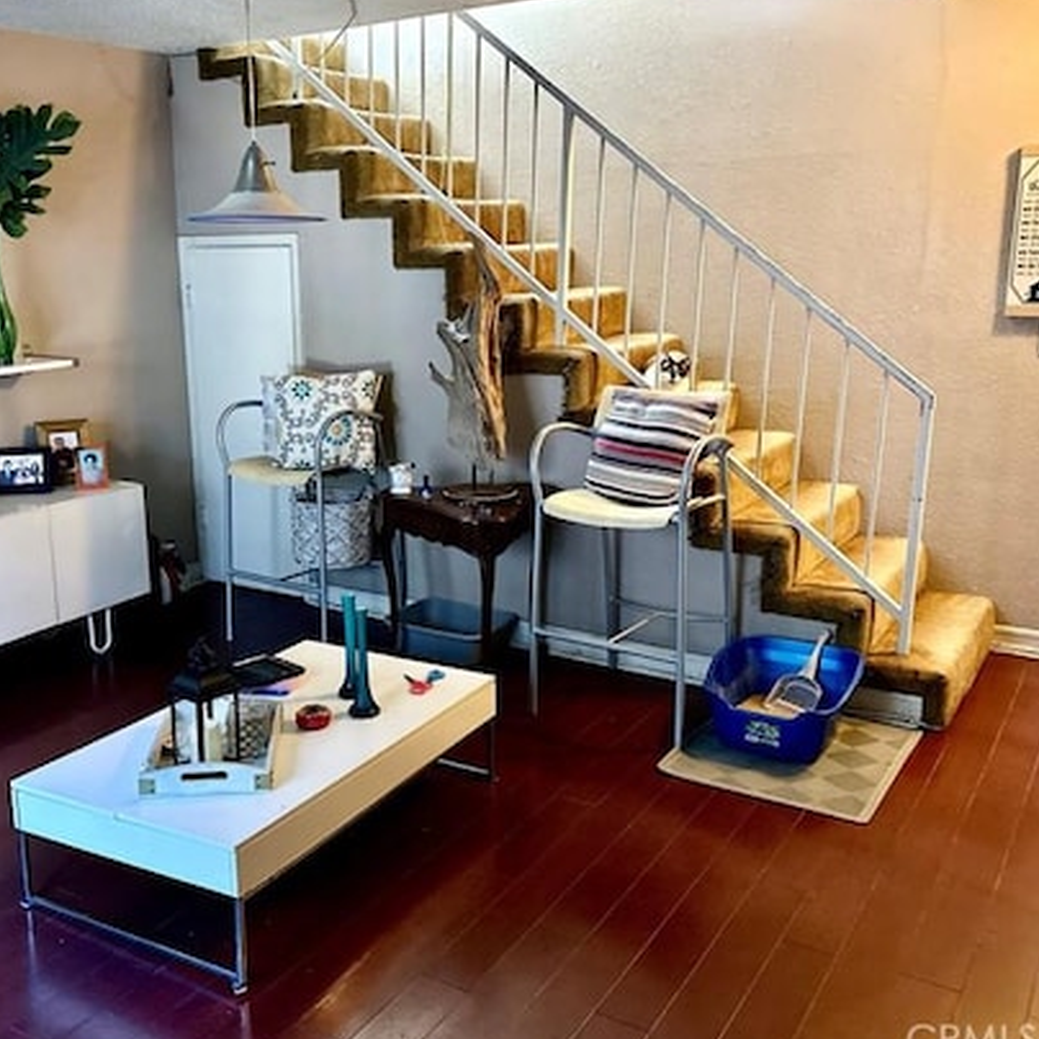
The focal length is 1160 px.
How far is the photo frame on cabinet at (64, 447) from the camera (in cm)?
468.0
